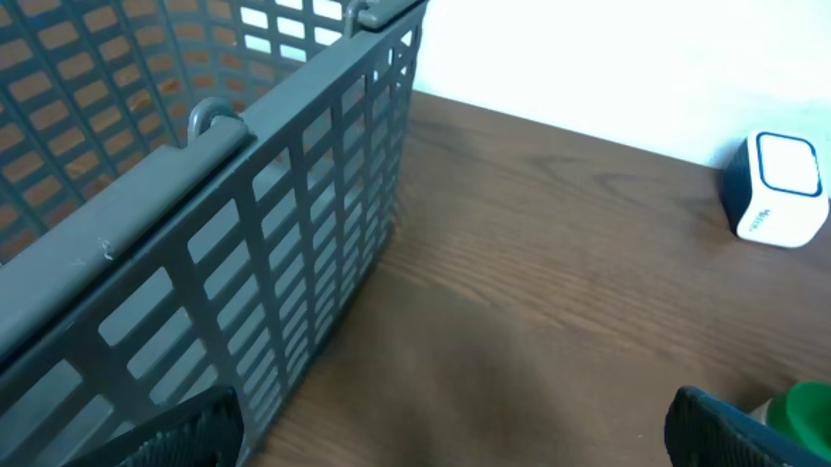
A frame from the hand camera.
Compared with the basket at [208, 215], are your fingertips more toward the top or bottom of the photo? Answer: Bottom.
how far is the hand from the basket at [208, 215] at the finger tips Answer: 0.09 metres.
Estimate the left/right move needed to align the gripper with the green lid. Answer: Right by 0.25 metres.
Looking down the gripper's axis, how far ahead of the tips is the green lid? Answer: 0.16 metres.
